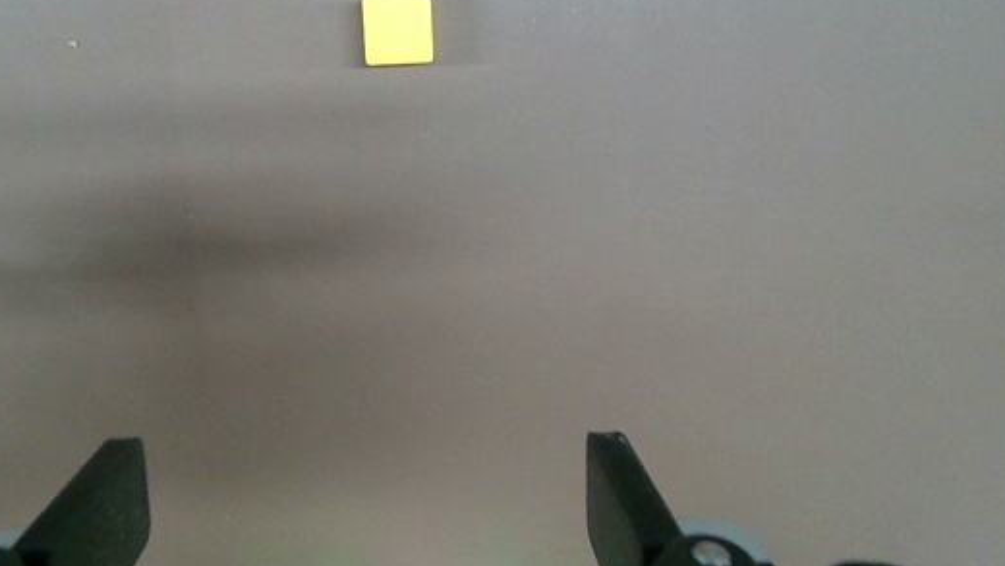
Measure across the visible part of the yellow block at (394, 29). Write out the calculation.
Actual size ≈ 5.0 cm
Edges: (365, 31), (432, 27)
Apparent size = √((432 − 365)² + (31 − 27)²) = 67 px
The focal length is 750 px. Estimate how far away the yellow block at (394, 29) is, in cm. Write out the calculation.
Depth = focal length × actual size / apparent size = 750 × 5.0 / 67 = 56.0 cm
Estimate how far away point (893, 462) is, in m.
0.658
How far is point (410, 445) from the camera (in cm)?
67.5
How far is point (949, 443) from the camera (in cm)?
65.1
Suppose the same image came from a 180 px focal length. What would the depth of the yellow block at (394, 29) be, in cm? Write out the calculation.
Depth = focal length × actual size / apparent size = 180 × 5.0 / 67 = 13.4 cm
